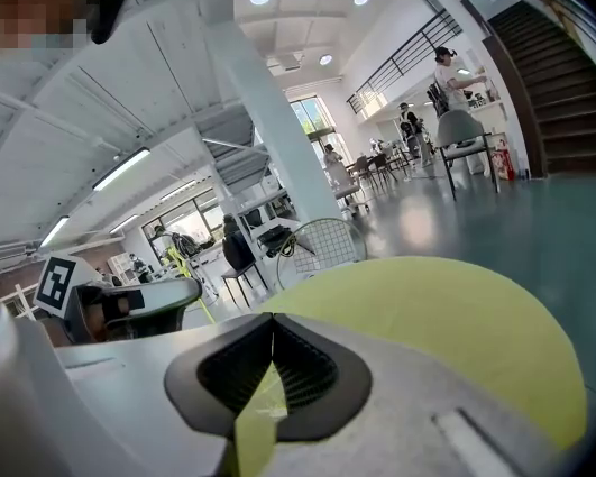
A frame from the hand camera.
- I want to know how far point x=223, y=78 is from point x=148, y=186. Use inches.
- Just about 136.2in.
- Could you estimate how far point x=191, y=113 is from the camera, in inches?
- Somewhere near 75.9in.
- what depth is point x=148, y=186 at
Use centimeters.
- About 319.7cm.
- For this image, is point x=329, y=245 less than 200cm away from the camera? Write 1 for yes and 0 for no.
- 1
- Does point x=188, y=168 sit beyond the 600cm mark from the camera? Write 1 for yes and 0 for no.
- 0
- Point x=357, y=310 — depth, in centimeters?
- Its depth is about 32.3cm.
